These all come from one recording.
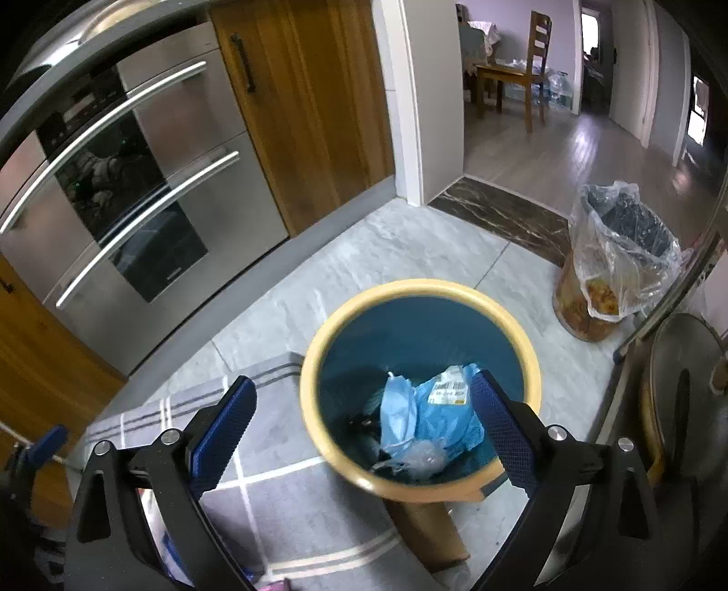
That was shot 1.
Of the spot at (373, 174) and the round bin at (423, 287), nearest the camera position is the round bin at (423, 287).
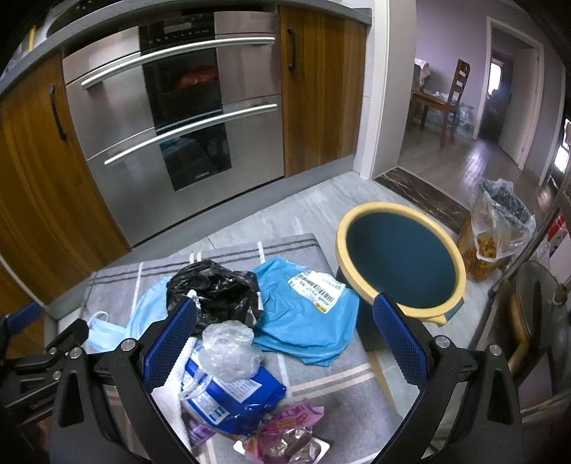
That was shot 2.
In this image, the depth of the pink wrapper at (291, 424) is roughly 0.160 m.
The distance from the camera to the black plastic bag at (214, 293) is 0.257 m.
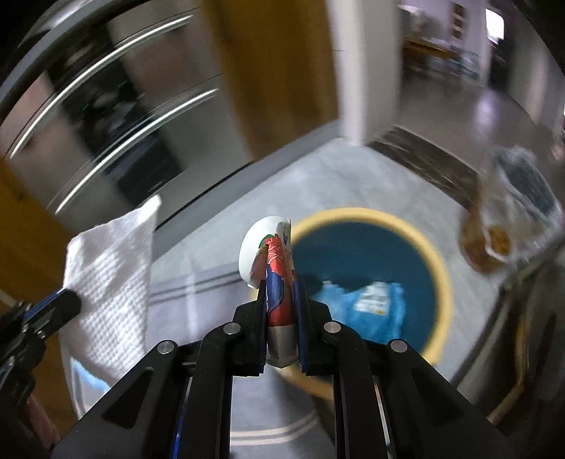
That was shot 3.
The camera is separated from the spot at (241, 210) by 0.719 m.
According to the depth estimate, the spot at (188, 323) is 0.292 m from the camera.
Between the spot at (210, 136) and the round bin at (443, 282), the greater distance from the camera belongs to the spot at (210, 136).
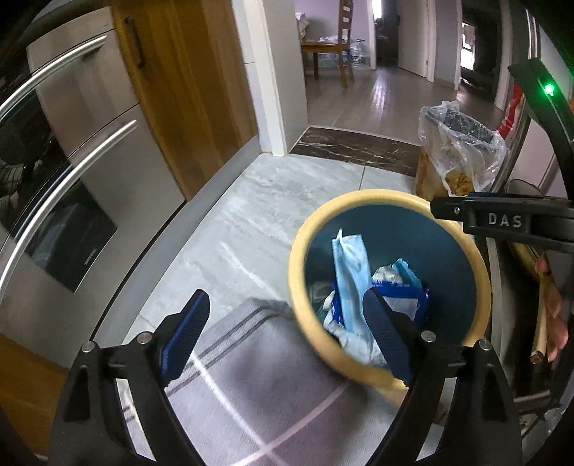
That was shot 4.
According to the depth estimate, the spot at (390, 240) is 0.335 m from the camera.
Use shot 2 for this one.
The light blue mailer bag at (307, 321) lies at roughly 0.273 m from the camera.
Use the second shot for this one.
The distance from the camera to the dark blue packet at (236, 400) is 0.176 m.
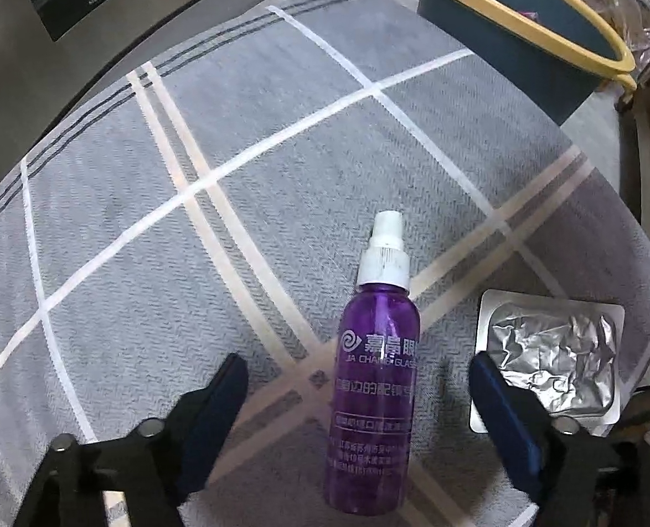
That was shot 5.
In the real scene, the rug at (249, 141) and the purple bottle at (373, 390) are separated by 0.147 m, point to point.
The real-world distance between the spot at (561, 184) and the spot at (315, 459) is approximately 0.208 m.
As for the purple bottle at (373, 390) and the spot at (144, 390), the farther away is the spot at (144, 390).
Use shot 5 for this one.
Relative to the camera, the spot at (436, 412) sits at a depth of 0.135 m.
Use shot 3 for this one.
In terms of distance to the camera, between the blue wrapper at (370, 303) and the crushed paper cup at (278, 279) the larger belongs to the blue wrapper.
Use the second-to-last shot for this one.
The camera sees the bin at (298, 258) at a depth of 0.231 m.
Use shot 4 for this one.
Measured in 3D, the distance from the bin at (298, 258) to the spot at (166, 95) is 0.495 m.
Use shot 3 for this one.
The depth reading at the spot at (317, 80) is 0.604 m.
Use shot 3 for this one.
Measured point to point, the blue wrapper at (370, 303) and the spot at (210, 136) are 0.567 m apart.
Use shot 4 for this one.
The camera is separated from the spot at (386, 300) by 0.312 m.
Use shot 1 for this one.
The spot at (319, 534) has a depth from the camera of 0.211 m.
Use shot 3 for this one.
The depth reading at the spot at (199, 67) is 0.384 m.
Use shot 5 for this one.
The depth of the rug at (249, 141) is 0.184 m.
